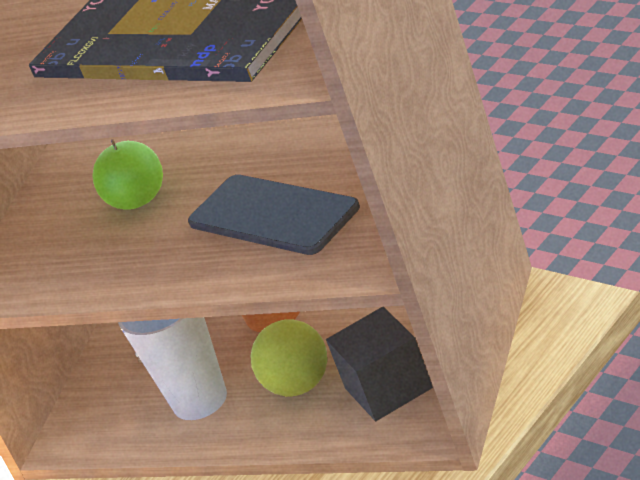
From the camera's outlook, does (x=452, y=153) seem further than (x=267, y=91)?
Yes

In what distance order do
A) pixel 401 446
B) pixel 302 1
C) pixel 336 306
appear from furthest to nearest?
pixel 401 446
pixel 336 306
pixel 302 1

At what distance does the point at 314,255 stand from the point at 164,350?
18.8cm

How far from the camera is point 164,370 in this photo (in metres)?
1.560

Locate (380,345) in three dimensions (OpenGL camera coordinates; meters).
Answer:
(0.050, -0.088, -1.512)

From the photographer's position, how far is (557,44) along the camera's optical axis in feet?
10.339

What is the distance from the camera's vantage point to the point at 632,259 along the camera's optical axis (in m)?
2.628

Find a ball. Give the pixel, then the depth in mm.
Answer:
(289,357), 1543 mm

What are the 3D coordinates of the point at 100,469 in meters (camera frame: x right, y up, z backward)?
(-0.192, -0.201, -1.588)

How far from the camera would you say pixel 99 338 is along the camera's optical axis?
174.2 centimetres

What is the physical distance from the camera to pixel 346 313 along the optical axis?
165.7cm

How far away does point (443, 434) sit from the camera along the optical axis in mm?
1490

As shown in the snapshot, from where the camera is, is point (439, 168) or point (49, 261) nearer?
point (439, 168)

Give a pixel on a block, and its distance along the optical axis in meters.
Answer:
(379,363), 1.502 meters

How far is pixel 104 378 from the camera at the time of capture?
1689 millimetres

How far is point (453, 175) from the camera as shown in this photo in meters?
1.458

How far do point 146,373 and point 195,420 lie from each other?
9.8 cm

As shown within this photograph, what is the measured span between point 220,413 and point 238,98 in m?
0.393

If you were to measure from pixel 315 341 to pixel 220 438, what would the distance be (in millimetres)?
119
